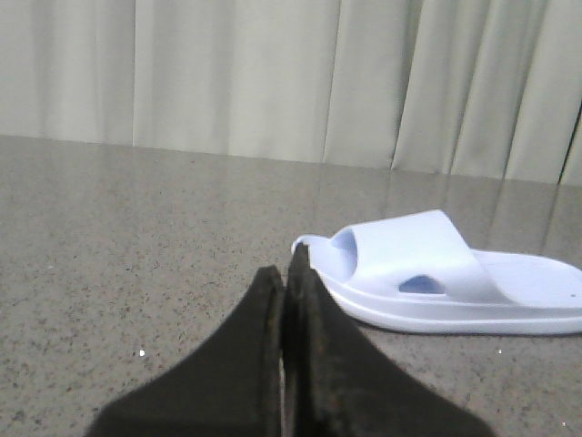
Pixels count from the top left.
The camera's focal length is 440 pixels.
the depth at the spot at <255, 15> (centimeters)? Somewhere near 69.4 cm.
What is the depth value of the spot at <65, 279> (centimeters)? That's 32.9 cm.
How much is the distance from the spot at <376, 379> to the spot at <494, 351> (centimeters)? Looks like 26.4 cm.
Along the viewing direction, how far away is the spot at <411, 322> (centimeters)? That's 30.2 cm.
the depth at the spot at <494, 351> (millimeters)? I'd say 294 mm.
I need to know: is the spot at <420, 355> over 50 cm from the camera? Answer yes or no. No
